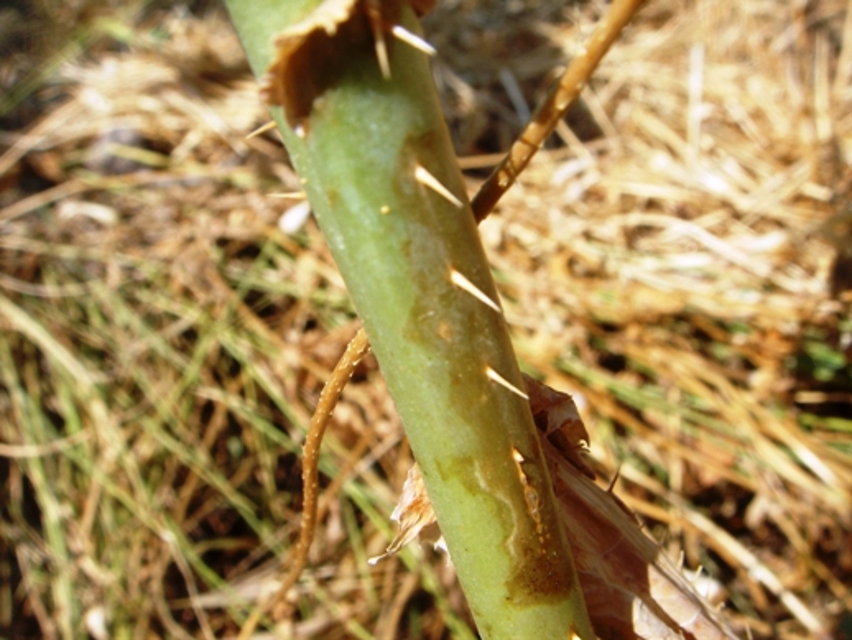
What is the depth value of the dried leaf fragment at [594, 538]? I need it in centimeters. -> around 16.6 centimeters
